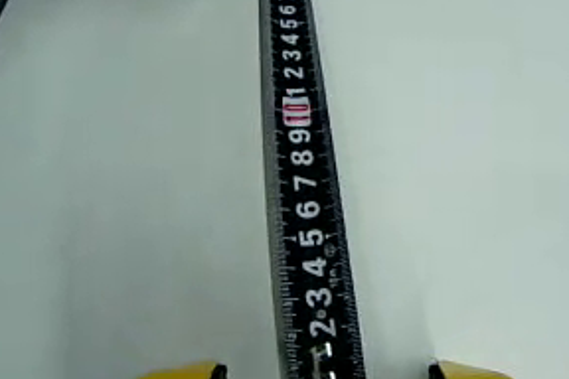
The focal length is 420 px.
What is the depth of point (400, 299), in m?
0.138
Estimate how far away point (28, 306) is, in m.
0.143
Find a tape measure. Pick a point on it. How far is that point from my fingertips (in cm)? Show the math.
Where the fingertips would meet: at (325, 361), depth ≈ 12.5 cm
Tape measure: at (319, 322), depth ≈ 12.5 cm
Forward = object depth − fingertip depth = 12.5 − 12.5 = 0.0 cm
Right of the fingertips ≈ -0.2 cm
Down from the fingertips ≈ -1.4 cm
Straight-line distance = √(forward² + right² + down²) = √(0.0² + (-0.2)² + (-1.4)²) = 1.4 cm
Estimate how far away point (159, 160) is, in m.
0.168
